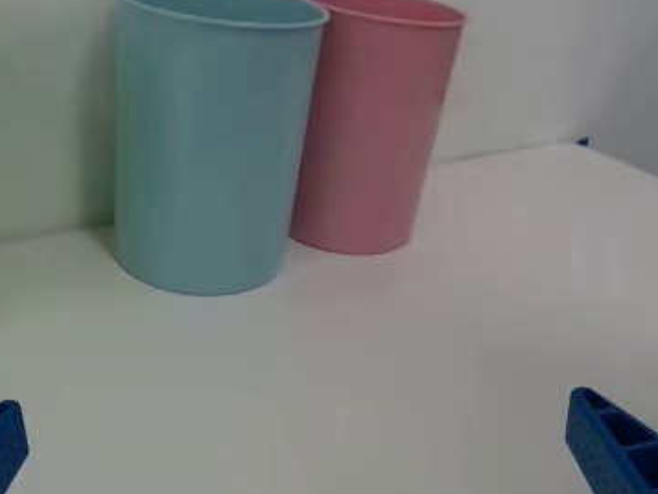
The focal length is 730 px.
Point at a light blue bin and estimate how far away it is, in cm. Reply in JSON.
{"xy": [212, 111], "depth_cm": 52.5}
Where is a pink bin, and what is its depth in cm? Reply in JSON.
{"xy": [380, 83], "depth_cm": 61.9}
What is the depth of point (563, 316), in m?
0.643
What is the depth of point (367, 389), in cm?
51.1
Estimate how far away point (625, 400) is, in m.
0.542
